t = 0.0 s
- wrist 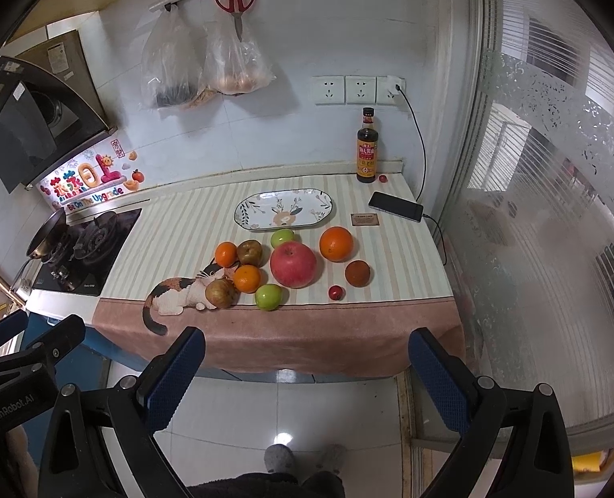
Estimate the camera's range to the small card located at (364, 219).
About 665 mm
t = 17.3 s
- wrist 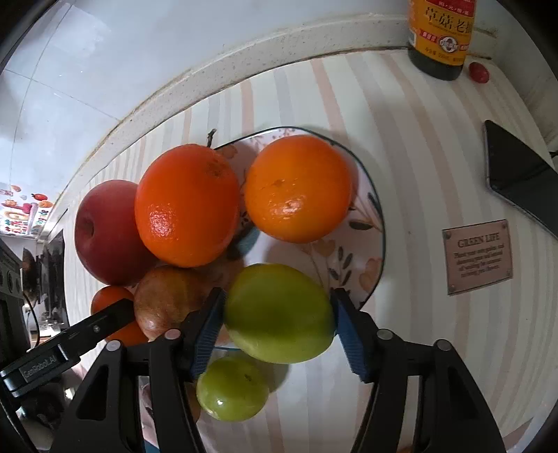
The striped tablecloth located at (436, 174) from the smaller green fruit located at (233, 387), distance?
About 213 mm
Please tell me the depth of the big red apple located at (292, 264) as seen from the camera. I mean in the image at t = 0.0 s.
About 510 mm
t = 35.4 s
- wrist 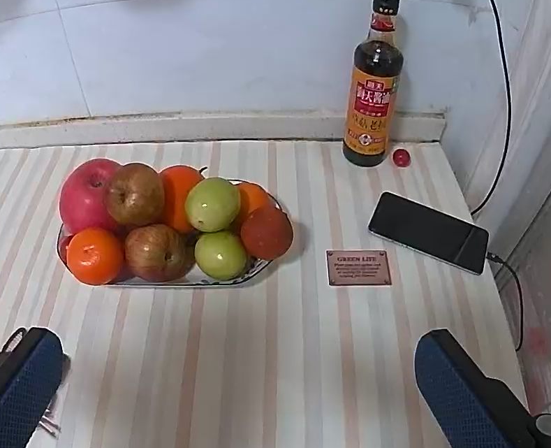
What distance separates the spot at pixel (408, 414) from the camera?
About 389 mm
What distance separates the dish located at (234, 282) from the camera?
About 454 mm
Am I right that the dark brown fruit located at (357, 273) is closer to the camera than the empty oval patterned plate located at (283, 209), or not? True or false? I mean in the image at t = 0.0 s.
True
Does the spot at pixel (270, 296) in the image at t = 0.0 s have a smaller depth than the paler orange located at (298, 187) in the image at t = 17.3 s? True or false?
False
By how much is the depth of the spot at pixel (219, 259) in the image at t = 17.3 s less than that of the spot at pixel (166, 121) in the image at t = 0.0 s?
467 mm
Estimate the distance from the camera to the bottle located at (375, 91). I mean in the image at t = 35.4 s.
About 512 mm
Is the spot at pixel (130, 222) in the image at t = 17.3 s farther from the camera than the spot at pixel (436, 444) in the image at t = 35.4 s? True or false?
False
